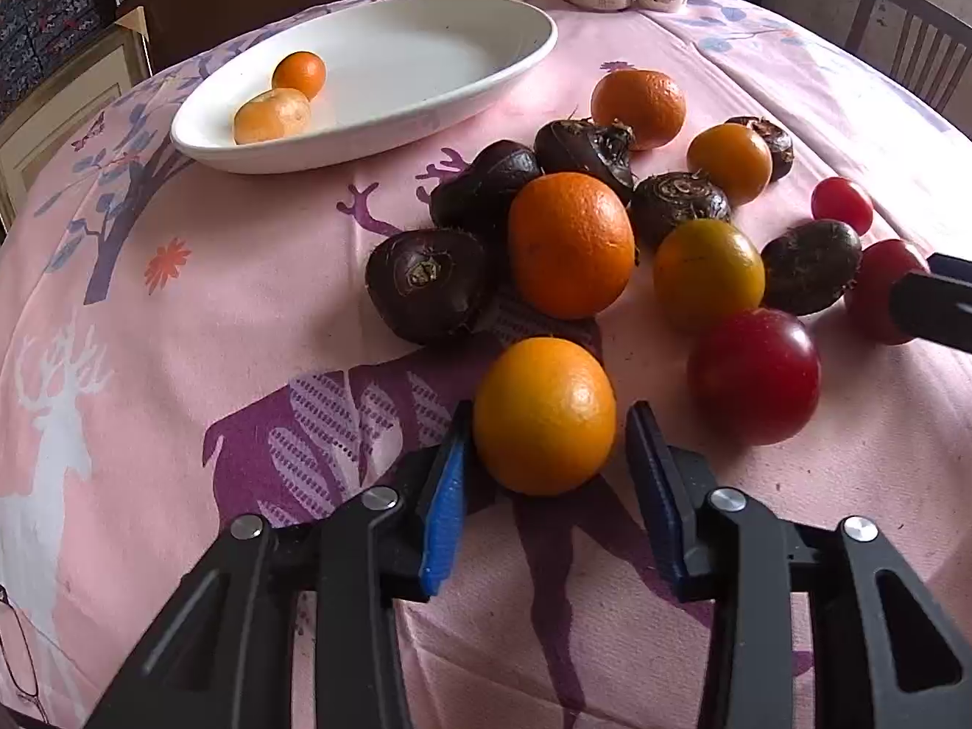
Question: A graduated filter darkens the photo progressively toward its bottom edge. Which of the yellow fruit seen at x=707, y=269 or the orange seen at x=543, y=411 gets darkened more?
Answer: The orange.

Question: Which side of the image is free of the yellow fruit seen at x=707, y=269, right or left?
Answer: Left.

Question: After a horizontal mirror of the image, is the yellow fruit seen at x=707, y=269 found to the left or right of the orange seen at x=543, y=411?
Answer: Left.

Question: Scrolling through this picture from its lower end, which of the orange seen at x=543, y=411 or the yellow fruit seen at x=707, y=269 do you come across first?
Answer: The orange.

